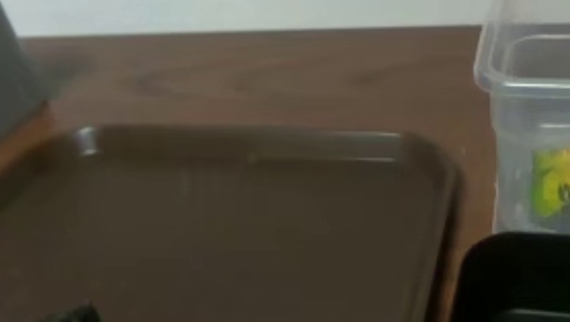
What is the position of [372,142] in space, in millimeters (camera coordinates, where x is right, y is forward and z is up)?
(58, 435, 12)

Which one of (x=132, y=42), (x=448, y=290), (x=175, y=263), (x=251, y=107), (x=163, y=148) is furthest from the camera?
(x=132, y=42)

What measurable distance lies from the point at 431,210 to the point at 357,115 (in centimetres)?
12.7

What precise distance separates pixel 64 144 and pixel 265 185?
160mm

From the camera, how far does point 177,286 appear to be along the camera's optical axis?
14.67 inches

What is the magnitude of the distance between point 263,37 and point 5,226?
284mm

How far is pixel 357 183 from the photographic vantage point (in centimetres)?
41.7

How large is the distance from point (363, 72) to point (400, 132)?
12.7 centimetres

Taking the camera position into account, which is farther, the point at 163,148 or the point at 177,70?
the point at 177,70

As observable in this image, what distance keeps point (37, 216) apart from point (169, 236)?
0.10 metres

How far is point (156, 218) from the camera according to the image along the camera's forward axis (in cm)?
42.8

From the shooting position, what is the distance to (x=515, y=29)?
0.37m

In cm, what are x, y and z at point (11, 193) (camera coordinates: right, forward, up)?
(-17.3, 47.9, -2.0)

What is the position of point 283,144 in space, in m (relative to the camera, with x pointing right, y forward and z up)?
(0.001, 0.457, 0.011)

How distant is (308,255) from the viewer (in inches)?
14.64

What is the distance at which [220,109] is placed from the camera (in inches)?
21.08

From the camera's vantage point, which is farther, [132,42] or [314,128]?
[132,42]

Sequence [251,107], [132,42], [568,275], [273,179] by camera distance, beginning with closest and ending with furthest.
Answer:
1. [568,275]
2. [273,179]
3. [251,107]
4. [132,42]

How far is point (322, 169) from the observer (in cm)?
43.8

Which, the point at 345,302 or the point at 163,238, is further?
the point at 163,238

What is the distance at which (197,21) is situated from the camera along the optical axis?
2.193 feet

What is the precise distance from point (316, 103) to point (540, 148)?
212mm

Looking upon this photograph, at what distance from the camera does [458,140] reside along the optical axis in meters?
0.44
